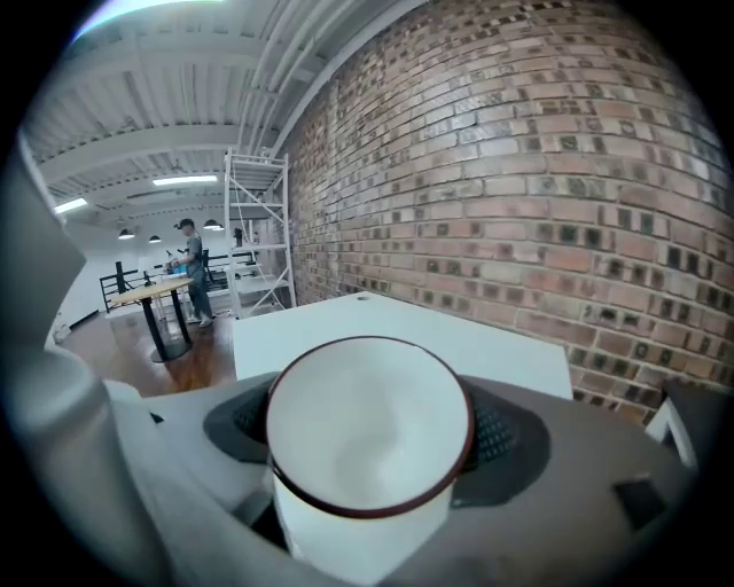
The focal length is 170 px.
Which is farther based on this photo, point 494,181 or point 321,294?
point 321,294

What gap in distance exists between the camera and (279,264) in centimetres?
212.2

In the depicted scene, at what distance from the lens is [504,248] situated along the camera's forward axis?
0.402 m

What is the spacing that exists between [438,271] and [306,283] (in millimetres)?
1270

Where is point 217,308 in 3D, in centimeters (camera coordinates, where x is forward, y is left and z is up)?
(267.3, 289.9, -35.1)

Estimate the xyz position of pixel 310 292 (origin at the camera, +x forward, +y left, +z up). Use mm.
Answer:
(1518, 531, -21)

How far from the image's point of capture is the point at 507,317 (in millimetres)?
420

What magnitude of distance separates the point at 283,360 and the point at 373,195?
74.1 centimetres

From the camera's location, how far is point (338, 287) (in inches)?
43.47

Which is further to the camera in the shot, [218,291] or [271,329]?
[218,291]

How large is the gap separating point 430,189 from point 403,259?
0.924 ft

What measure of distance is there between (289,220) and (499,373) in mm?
2012

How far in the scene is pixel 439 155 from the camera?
0.471 meters

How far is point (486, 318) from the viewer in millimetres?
469

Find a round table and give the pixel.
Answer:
(154, 292)

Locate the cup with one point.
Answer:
(368, 441)

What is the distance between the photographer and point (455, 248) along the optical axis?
20.12 inches

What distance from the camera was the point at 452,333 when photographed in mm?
444
